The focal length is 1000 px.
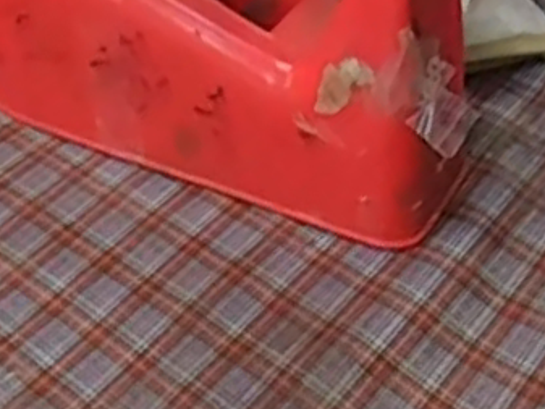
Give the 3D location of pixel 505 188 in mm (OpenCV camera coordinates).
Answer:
(83, -6, 367)

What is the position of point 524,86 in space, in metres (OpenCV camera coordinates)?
(0.100, -0.047, 0.405)

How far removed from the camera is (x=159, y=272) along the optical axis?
0.34 m

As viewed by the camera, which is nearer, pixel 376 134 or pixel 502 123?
pixel 376 134

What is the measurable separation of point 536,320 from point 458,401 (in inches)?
1.62

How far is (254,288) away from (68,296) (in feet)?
0.21

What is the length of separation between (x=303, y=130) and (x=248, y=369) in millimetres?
79

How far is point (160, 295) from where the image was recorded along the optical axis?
337 mm

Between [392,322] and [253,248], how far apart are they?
0.06 meters

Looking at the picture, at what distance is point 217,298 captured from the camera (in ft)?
1.10

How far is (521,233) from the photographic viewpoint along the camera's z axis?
0.36 metres

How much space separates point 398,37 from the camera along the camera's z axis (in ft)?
0.97

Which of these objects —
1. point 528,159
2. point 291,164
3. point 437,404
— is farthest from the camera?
point 528,159

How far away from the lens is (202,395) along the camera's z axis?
12.14 inches

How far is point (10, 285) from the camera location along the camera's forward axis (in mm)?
340

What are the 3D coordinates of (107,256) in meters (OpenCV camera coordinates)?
(-0.058, 0.018, 0.350)

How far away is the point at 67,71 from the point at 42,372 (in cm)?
11.5

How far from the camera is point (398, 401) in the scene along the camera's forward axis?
310 mm

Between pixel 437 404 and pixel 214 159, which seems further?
pixel 214 159

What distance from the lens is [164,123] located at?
1.182 feet

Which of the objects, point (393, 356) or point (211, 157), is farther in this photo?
point (211, 157)

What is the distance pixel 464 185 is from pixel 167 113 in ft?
0.36

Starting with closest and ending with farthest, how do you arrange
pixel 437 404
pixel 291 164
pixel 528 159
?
pixel 437 404 < pixel 291 164 < pixel 528 159
